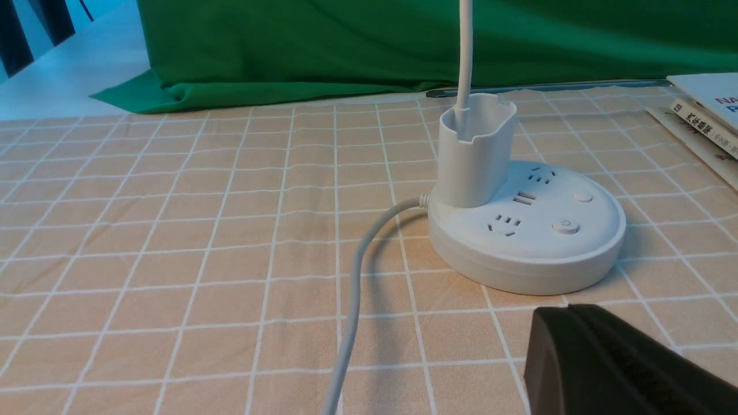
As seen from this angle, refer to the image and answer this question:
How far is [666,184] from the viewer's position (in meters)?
0.439

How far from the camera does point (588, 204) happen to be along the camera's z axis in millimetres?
360

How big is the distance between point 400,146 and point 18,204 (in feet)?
1.102

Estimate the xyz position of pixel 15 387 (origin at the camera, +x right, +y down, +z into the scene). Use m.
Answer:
(-0.197, 0.096, 0.288)

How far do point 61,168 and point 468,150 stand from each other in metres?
0.380

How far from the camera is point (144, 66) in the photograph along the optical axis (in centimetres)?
70.1

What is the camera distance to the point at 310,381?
0.287 m

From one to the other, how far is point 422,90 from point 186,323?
0.396m

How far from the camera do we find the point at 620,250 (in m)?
0.370

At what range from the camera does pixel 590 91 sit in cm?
59.9

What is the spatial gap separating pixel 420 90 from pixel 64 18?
0.620m

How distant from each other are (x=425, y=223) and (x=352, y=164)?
0.110 m

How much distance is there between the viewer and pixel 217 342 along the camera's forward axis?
1.023 ft

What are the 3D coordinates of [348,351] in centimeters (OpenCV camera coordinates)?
(-1.3, 7.9, 29.7)

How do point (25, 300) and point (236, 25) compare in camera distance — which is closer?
point (25, 300)

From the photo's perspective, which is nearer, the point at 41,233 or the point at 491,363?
the point at 491,363

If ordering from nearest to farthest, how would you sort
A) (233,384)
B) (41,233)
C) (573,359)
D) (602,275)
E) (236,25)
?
1. (573,359)
2. (233,384)
3. (602,275)
4. (41,233)
5. (236,25)

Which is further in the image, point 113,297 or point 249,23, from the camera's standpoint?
point 249,23

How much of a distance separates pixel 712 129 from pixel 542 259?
267mm

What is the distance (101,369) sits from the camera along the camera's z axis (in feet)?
0.975

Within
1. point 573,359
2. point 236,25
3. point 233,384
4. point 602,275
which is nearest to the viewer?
point 573,359

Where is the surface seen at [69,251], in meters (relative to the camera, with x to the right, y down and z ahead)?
(-0.222, 0.028, 0.384)

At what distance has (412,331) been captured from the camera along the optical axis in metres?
0.314
